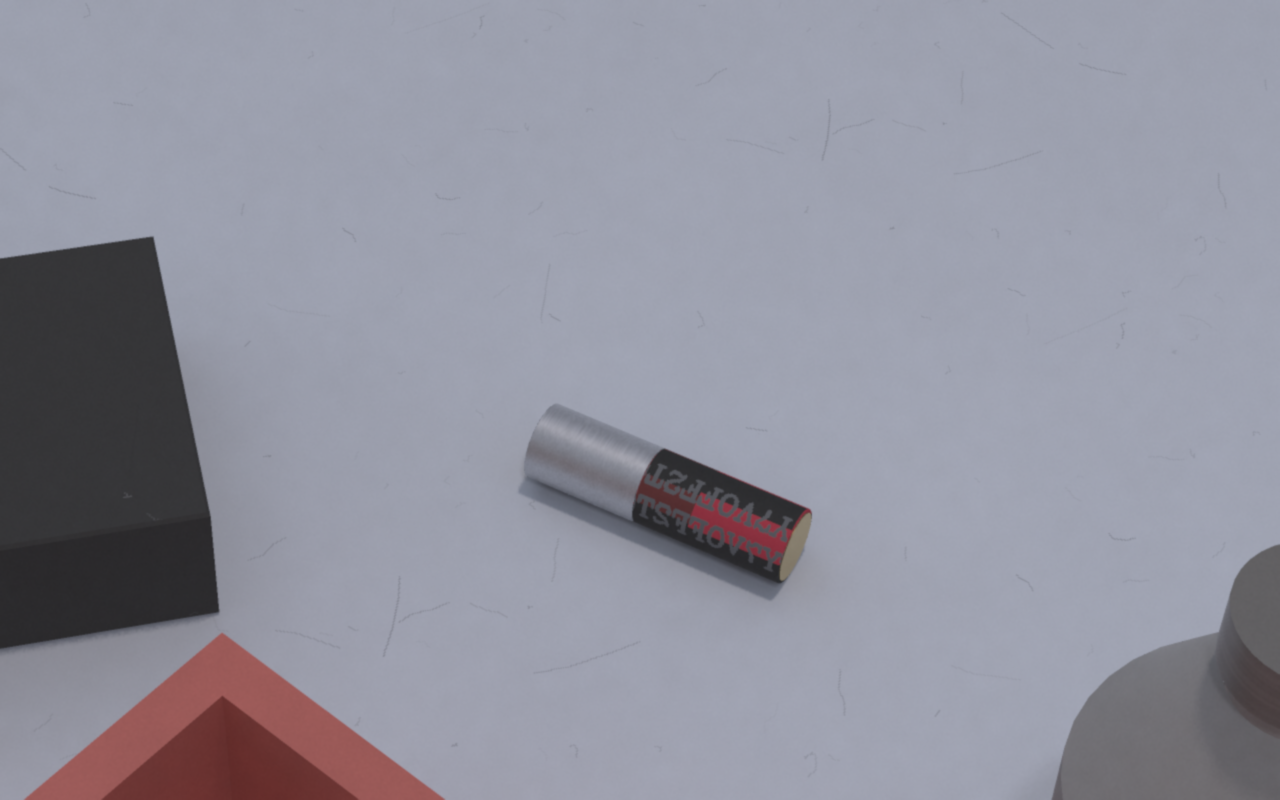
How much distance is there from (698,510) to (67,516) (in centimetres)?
14.0

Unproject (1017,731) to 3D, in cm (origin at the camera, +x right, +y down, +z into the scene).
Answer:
(8.3, 7.3, 71.7)

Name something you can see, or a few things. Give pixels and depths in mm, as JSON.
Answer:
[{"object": "battery", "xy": [668, 492], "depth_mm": 736}]

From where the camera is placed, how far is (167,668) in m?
0.718

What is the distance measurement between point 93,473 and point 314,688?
0.221ft

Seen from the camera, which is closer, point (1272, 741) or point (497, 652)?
point (1272, 741)

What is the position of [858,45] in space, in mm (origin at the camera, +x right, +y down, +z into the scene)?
(57, -93, 859)

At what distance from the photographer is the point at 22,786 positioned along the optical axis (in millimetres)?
696

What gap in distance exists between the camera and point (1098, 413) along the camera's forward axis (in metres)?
0.779

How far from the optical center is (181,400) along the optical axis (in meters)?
0.722

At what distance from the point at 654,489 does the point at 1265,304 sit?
0.171 meters

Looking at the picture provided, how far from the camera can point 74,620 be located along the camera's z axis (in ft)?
2.354

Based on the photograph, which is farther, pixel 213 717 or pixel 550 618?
pixel 550 618

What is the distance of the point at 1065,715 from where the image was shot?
0.720 meters

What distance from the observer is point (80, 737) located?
705 mm

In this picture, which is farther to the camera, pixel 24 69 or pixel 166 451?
pixel 24 69

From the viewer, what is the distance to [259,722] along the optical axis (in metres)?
0.619

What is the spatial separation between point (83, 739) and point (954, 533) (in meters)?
0.203
